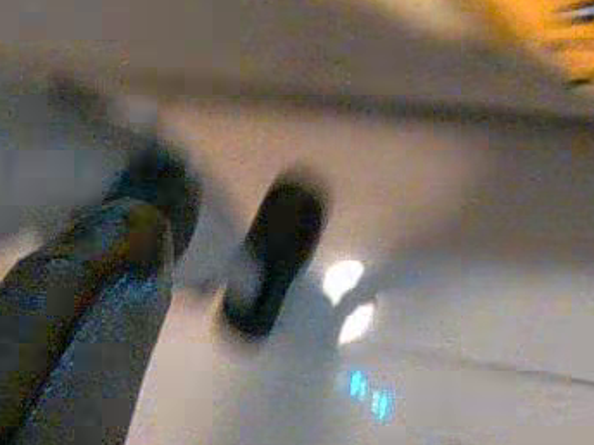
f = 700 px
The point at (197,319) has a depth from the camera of 72.9 cm.
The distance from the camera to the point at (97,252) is 8.4 cm.
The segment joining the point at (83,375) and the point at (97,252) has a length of 1.6 cm.
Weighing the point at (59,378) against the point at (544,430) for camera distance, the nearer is the point at (59,378).
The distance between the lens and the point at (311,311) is 70.5 cm.
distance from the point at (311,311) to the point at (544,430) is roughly 24.4 cm
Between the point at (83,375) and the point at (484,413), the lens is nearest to the point at (83,375).
